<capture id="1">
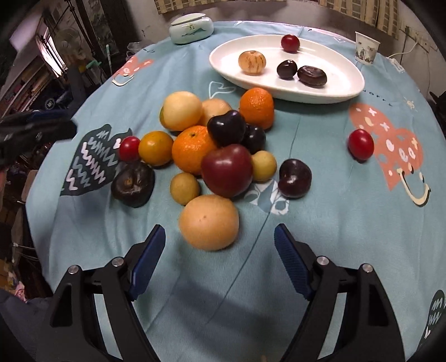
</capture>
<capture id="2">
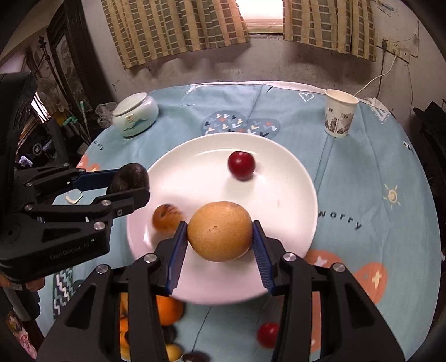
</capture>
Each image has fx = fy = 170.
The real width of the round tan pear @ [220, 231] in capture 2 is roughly 4cm.
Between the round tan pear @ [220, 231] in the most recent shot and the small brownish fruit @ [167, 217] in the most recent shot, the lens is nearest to the round tan pear.
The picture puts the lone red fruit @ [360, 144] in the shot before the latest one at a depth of 13cm.
